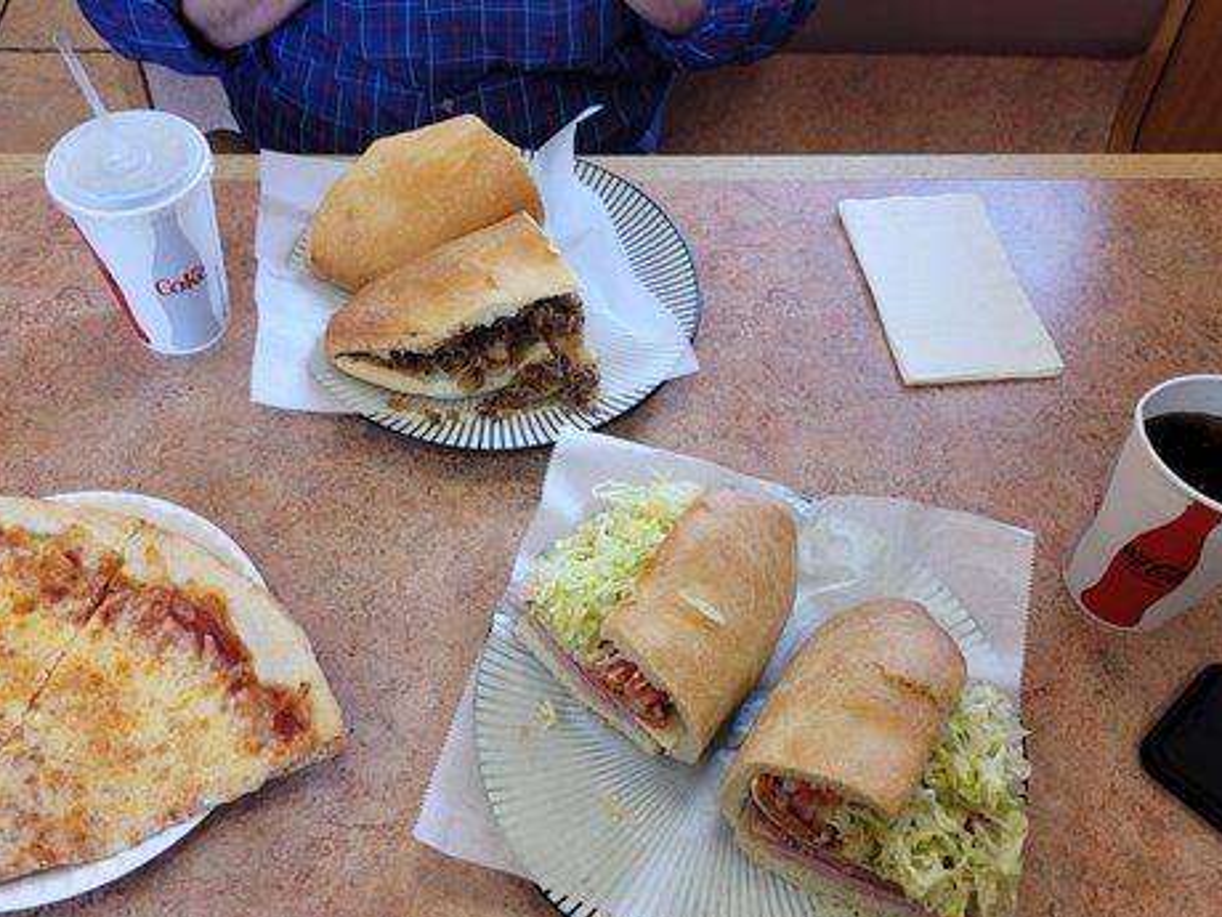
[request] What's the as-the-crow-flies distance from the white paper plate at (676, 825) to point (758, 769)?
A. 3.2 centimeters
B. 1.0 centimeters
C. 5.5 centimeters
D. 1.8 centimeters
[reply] C
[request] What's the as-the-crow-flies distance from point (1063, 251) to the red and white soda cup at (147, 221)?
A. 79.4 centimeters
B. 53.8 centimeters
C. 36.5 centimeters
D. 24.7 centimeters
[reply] B
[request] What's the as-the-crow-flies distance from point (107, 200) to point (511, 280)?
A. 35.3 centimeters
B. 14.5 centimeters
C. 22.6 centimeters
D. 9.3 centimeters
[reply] C
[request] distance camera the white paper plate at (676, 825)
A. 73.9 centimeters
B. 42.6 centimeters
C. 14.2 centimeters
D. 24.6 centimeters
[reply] A
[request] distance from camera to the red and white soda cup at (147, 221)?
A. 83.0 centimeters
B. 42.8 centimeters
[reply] A
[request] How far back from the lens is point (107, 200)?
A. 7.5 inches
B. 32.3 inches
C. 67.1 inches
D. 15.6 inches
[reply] B
